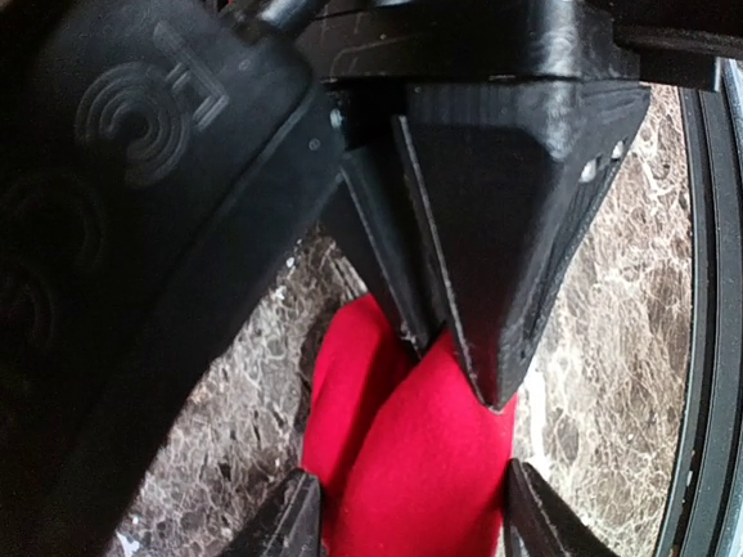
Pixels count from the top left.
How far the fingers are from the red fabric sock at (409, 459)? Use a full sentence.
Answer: Distance from the claw tips to the red fabric sock at (409, 459) is estimated at 1.2 cm.
